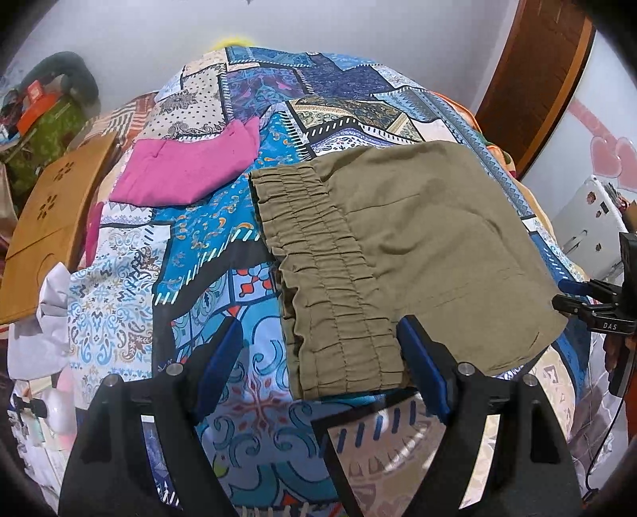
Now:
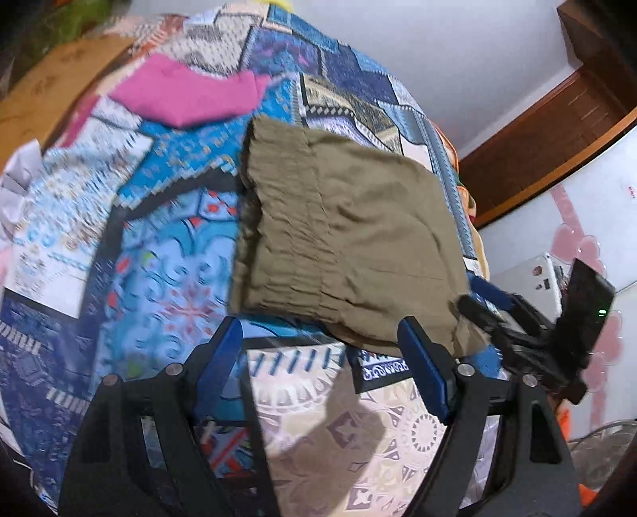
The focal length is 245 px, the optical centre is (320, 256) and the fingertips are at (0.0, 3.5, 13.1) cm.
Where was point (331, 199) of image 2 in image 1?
[368, 238]
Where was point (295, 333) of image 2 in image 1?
[373, 398]
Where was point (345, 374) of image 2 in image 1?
[435, 422]
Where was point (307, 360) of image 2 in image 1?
[392, 421]
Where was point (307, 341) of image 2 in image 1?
[387, 402]
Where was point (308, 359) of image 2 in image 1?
[393, 420]
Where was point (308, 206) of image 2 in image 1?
[345, 261]
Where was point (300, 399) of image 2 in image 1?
[392, 461]
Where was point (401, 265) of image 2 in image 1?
[466, 281]
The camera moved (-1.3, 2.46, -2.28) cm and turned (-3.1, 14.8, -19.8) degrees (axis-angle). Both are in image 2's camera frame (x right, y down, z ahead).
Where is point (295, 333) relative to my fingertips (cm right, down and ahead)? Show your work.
Same point in image 1: (373, 398)
Lens distortion: too large to triangulate
Depth by eye: about 14.4 cm
Right of the camera = (x - centre x) * depth / focal length = (295 - 320) * 14.4 / 245 = -1.5 cm
Down from the camera = (y - centre y) * depth / focal length = (333 - 256) * 14.4 / 245 = 4.5 cm
Offset = (right, down, depth) - fingertips = (-1.5, 4.5, 14.4) - (0.0, 3.5, 13.1) = (-1.5, 1.0, 1.3) cm
Would closing now pinch that exact spot? maybe
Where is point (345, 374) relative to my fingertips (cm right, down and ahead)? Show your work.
Same point in image 1: (435, 422)
Lens distortion: too large to triangulate
Depth by eye: about 13.6 cm
Right of the camera: about 1.5 cm
Down from the camera: about 7.1 cm
Offset = (right, down, depth) - fingertips = (1.5, 7.1, 13.6) - (0.0, 3.5, 13.1) = (1.5, 3.6, 0.5) cm
Would closing now pinch that exact spot? no
